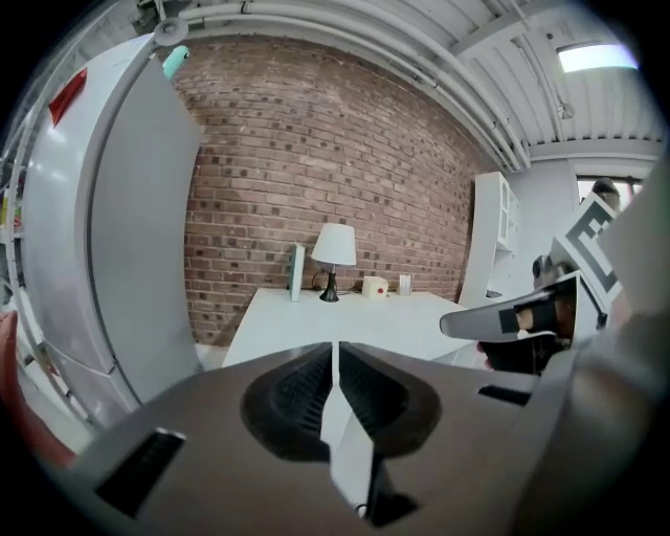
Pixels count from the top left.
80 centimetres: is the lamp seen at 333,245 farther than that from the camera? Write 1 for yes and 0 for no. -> 0
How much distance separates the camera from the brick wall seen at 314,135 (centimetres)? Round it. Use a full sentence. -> In this image, the depth of the brick wall seen at 314,135 is roughly 68 centimetres.
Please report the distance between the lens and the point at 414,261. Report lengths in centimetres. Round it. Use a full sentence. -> Looking through the camera, the point at 414,261 is about 104 centimetres away.
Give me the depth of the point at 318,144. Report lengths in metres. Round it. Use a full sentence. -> The camera is separated from the point at 318,144 by 0.70 metres.
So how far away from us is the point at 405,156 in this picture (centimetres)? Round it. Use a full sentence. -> The point at 405,156 is at a depth of 87 centimetres.
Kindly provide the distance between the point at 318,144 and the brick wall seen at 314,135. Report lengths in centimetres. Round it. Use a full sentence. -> The vector from the point at 318,144 to the brick wall seen at 314,135 has a length of 6 centimetres.
